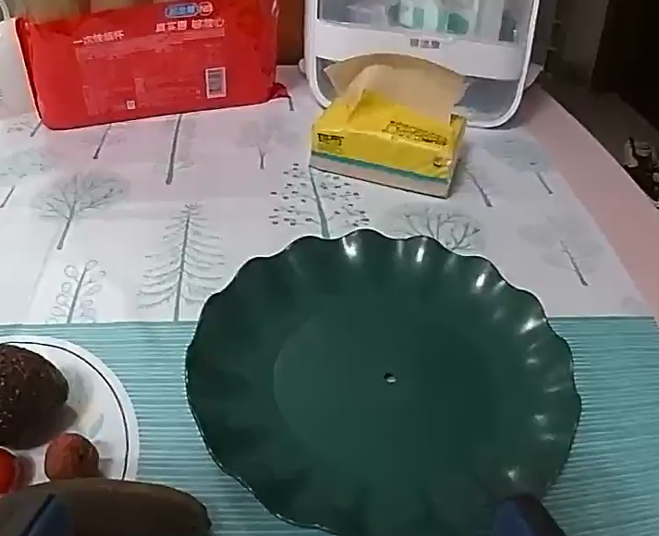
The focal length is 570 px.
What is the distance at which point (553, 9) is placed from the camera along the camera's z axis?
2909 millimetres

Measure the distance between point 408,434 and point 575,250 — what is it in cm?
26.5

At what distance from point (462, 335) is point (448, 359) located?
2.5 centimetres

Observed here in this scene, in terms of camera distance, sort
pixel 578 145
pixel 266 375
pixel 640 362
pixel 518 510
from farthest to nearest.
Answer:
pixel 578 145 → pixel 640 362 → pixel 266 375 → pixel 518 510

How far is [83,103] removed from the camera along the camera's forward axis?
0.588 metres

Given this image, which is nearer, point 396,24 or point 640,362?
point 640,362

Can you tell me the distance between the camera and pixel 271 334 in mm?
368

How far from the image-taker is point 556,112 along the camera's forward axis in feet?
2.364

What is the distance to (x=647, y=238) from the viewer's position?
50.6 cm

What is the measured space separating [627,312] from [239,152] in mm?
394

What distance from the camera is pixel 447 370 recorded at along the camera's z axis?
0.355 m

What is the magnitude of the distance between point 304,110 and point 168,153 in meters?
0.177

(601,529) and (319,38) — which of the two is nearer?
(601,529)

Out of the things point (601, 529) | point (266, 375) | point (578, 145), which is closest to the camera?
point (601, 529)

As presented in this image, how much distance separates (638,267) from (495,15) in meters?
0.312

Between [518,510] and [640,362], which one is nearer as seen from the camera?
[518,510]

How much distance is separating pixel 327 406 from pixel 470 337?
0.371 ft

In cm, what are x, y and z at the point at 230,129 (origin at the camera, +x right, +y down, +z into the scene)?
(-10.6, -15.4, 60.4)

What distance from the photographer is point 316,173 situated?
1.773 ft

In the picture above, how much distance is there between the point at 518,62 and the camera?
1.913 ft

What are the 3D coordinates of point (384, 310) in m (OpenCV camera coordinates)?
(0.038, 0.029, 0.393)

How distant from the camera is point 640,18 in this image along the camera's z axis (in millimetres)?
2534

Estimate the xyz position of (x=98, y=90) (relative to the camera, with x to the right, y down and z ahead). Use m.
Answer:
(-0.254, -0.208, 0.580)
